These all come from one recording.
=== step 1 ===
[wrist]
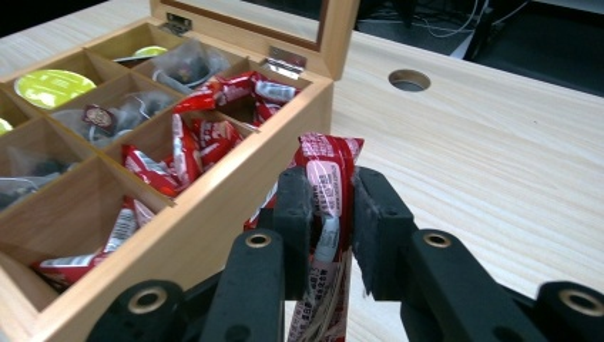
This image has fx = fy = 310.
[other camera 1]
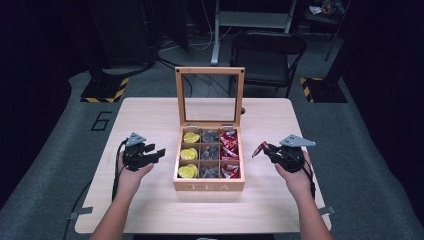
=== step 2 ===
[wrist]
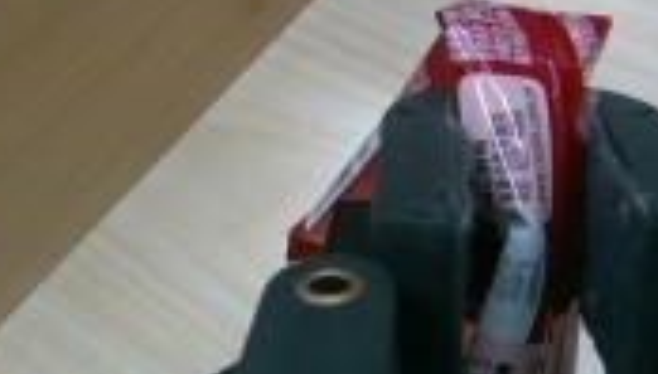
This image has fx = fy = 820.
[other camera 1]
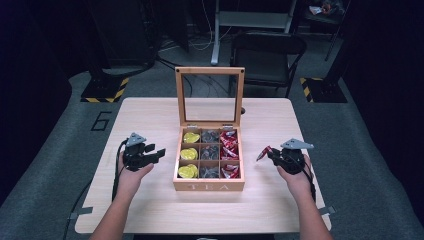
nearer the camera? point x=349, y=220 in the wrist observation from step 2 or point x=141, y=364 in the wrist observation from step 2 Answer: point x=349, y=220 in the wrist observation from step 2
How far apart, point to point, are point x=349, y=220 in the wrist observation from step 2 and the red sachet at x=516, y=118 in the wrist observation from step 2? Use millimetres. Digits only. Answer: 23
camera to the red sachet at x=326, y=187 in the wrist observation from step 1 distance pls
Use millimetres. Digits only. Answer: 93
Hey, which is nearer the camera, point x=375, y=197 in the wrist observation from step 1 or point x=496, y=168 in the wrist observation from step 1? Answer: point x=375, y=197 in the wrist observation from step 1
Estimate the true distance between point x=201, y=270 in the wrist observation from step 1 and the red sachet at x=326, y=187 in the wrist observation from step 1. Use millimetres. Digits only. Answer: 136
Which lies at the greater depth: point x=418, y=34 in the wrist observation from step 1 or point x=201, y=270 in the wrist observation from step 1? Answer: point x=418, y=34 in the wrist observation from step 1
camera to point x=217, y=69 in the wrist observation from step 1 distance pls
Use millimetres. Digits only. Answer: 271
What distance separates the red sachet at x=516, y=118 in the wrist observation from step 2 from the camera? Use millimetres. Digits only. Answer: 92
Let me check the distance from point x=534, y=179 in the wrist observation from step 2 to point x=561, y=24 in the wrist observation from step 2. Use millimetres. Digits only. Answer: 27
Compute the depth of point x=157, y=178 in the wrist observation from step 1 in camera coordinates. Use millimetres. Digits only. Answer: 181
